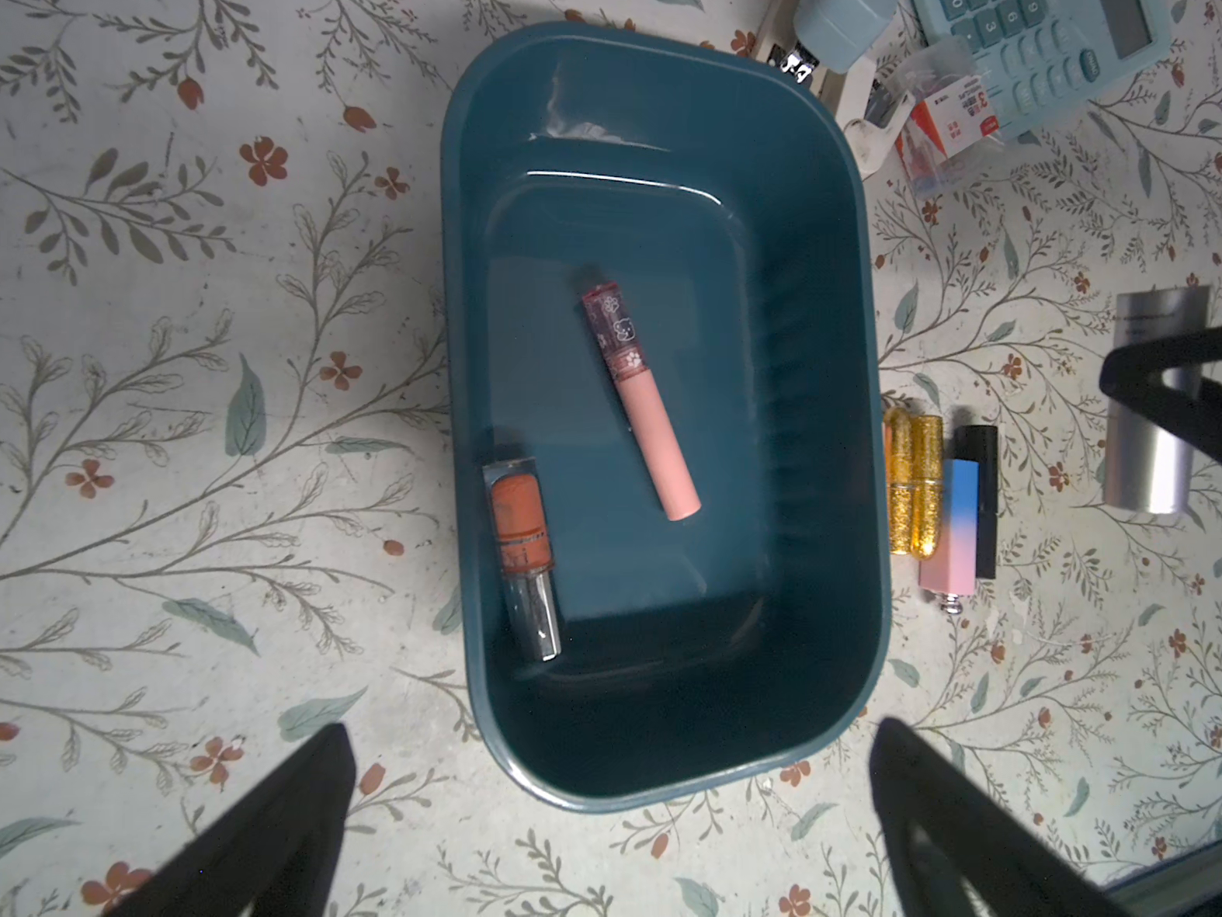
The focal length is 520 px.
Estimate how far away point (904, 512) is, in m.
0.277
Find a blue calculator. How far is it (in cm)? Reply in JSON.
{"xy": [1031, 39], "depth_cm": 31.4}
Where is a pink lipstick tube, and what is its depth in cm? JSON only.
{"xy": [640, 406], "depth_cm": 22.8}
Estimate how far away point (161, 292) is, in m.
0.189
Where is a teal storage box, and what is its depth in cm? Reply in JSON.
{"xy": [789, 388], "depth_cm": 25.0}
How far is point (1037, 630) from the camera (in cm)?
32.9
